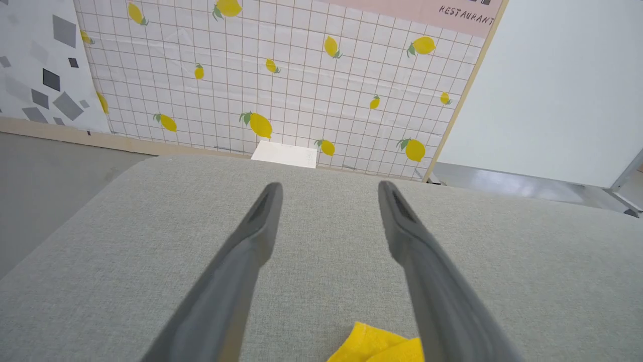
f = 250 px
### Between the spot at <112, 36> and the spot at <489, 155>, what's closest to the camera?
The spot at <112, 36>.

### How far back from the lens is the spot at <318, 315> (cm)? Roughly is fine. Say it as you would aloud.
Twenty-one centimetres.

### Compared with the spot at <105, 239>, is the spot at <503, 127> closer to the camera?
No.

